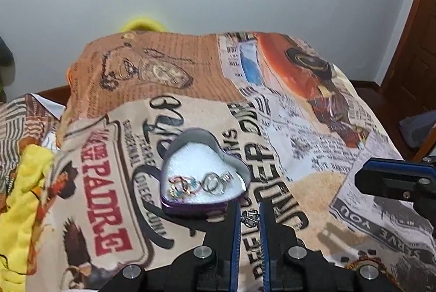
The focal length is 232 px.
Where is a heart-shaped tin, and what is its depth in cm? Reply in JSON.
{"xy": [194, 206], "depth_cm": 22.0}
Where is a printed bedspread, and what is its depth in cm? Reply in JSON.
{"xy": [130, 192], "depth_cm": 23.3}
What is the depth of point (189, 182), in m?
0.240
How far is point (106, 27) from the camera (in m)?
0.974
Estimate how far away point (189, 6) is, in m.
1.094
